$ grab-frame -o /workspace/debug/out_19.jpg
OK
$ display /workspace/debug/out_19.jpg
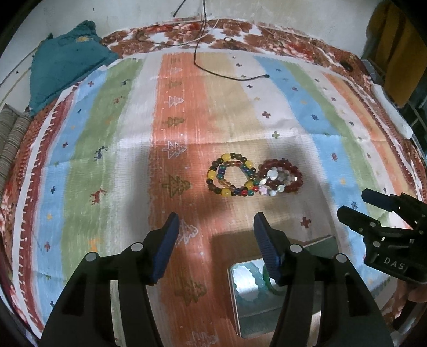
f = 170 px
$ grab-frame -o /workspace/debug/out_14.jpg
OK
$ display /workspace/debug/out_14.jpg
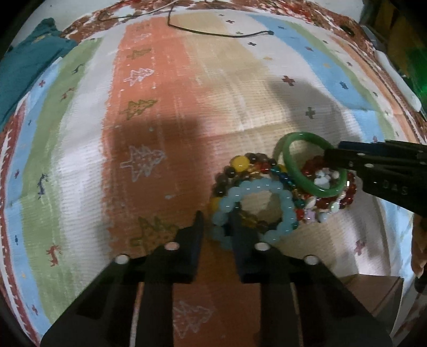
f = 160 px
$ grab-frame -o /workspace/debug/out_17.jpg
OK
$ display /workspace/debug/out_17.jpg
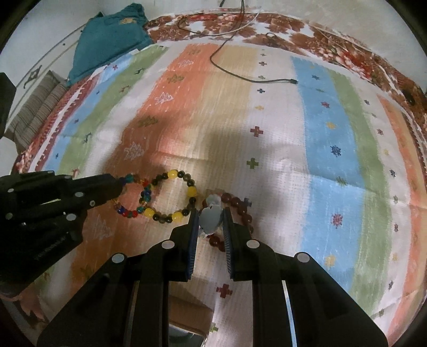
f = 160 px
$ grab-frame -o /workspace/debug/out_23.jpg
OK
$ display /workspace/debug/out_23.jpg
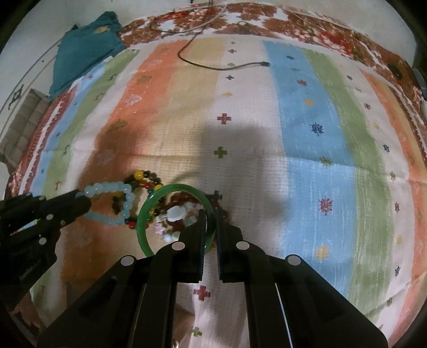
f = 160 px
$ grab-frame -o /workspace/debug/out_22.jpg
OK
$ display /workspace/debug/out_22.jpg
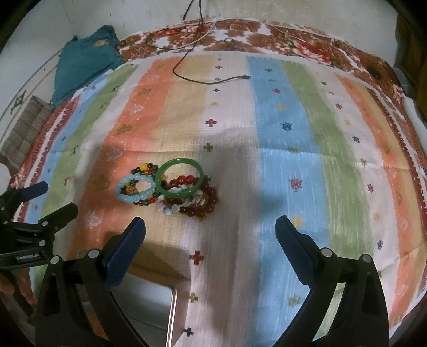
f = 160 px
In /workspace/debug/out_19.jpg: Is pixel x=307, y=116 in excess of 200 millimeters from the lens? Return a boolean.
true
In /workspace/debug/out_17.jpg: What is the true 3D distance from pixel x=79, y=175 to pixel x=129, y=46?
546 millimeters
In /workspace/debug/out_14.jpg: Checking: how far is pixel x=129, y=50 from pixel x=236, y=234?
312 millimeters
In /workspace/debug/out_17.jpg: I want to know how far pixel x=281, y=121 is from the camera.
249 millimeters
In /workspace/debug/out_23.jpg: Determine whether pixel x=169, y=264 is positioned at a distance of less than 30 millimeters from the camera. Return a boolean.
false
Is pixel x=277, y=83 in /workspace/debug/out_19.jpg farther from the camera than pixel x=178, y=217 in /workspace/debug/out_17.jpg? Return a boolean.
true
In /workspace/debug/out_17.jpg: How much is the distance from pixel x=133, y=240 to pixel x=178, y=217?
75 millimeters
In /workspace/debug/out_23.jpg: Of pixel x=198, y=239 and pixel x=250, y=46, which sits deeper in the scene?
pixel x=250, y=46
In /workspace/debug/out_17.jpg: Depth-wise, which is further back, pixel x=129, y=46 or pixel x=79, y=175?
pixel x=129, y=46
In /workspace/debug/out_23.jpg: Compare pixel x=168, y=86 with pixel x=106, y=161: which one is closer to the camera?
pixel x=106, y=161
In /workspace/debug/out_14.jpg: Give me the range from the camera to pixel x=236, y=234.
90 millimeters
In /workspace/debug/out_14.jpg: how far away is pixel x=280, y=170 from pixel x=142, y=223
123 millimeters
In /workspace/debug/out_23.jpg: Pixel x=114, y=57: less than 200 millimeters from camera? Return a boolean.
false
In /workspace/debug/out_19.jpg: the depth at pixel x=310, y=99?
384 millimeters
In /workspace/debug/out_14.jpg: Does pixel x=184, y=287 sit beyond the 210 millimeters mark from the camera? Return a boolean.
false
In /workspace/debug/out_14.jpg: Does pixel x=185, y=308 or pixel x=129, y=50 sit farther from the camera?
pixel x=129, y=50
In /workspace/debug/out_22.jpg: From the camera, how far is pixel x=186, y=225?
219 millimeters
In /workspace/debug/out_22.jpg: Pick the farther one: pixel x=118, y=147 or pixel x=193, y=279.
pixel x=118, y=147
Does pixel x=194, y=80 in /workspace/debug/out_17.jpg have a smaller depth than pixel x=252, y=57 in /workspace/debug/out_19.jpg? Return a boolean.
true
